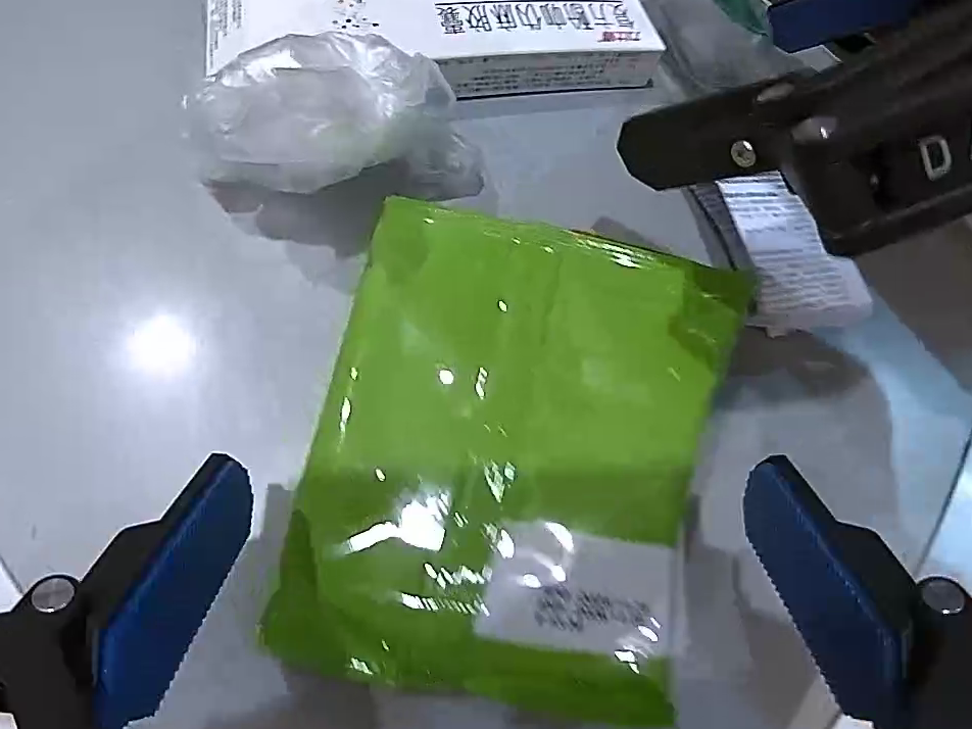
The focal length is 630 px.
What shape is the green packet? Roughly rectangular and flat
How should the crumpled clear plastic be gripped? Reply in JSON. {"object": "crumpled clear plastic", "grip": "pinch gently from the sides", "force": "light", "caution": "it is thin and may deform or slip"}
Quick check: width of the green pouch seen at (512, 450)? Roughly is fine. 79 millimetres
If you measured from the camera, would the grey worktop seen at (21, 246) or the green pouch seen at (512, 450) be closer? the green pouch
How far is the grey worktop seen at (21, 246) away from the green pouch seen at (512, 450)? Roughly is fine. 150 millimetres
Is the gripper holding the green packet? No, its jaws are open.
